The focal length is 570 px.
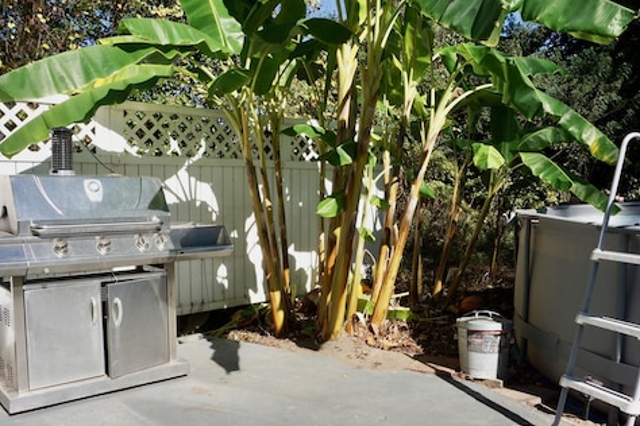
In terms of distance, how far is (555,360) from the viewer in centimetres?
441

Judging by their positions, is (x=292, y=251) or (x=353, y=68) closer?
(x=353, y=68)

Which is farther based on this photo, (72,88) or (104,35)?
(104,35)

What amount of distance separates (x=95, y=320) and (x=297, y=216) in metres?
3.23

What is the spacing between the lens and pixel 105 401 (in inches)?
161

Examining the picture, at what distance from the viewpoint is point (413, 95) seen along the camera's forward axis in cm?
544

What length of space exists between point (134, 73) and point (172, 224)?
4.02ft

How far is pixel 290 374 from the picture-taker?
4.80 meters

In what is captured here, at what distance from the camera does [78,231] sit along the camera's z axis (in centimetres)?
388

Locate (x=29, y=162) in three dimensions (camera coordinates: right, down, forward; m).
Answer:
(-2.55, -0.44, 4.93)

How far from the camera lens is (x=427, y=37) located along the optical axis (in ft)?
16.3

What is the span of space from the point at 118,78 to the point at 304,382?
2.84 metres

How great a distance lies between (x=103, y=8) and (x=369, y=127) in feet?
18.1

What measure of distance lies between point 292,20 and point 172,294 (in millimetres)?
2294

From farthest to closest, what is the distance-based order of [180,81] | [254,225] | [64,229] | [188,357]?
[180,81]
[254,225]
[188,357]
[64,229]

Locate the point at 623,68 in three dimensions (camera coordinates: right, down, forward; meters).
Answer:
(5.57, -2.66, 10.54)

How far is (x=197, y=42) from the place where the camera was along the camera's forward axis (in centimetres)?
442

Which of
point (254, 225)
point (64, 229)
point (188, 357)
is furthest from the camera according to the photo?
point (254, 225)

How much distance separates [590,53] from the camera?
1033 centimetres

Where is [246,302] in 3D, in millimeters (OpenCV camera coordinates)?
(-844, 1030, 6445)

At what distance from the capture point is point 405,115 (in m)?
5.34

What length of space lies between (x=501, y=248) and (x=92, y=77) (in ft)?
23.9
